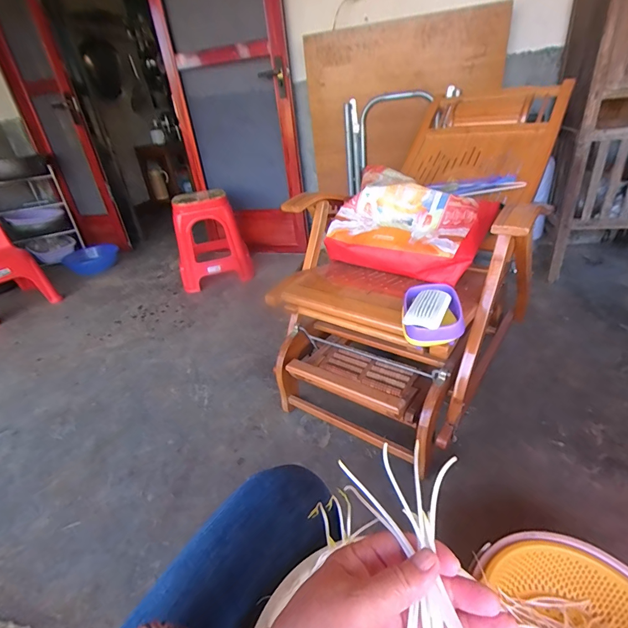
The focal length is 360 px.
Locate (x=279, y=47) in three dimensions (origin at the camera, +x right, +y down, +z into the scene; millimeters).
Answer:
(-158, -1214, 1656)

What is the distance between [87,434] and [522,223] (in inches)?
58.95

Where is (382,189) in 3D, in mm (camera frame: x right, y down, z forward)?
(199, -361, 1048)

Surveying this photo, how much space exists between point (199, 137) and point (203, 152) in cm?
9.7

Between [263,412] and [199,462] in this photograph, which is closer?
[199,462]

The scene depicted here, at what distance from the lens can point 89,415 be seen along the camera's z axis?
139.1 cm

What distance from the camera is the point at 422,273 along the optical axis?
0.97 metres

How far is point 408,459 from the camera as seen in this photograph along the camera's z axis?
2.993ft

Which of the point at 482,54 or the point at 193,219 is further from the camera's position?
the point at 193,219

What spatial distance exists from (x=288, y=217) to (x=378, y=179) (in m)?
1.19

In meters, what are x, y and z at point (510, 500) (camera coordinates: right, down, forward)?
(0.450, 0.426, 0.829)

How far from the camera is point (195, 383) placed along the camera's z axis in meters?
1.33

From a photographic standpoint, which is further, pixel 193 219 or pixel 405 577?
pixel 193 219

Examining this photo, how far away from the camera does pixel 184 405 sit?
4.106 feet

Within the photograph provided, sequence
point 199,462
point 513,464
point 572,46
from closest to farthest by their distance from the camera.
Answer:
point 513,464, point 199,462, point 572,46

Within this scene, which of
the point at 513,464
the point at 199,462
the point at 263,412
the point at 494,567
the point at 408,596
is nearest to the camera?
the point at 408,596

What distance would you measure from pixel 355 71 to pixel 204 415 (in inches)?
63.77

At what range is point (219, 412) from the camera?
1191 mm

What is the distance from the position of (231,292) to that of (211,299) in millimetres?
109

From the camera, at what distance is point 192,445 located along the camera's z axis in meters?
1.09

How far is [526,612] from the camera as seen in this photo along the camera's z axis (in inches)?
22.69

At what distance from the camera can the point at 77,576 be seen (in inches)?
32.09

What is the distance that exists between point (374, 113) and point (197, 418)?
5.203ft
